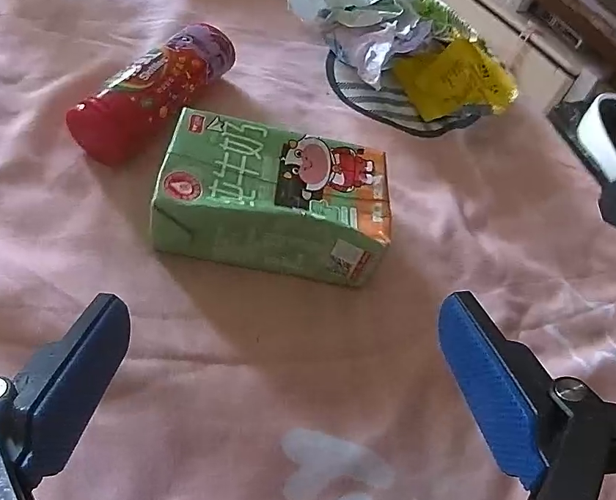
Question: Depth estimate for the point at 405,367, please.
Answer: The range from the camera to the point at 405,367 is 7 inches.

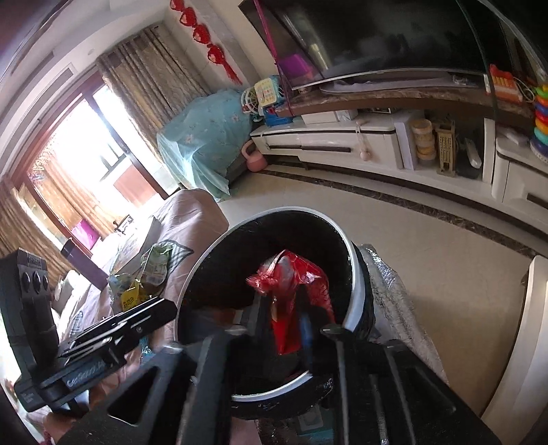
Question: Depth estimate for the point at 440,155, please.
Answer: The range from the camera to the point at 440,155 is 24 inches.

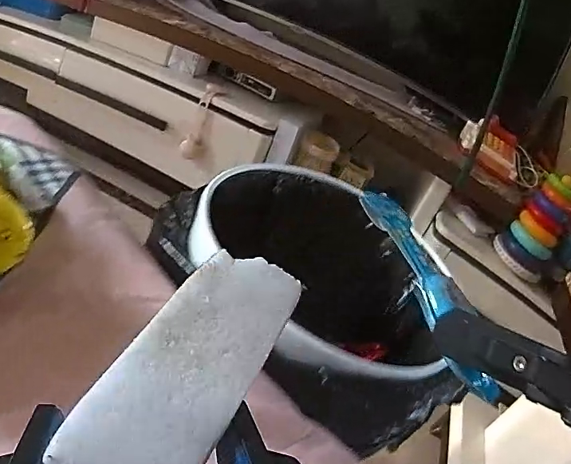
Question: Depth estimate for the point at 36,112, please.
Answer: The range from the camera to the point at 36,112 is 50 inches.

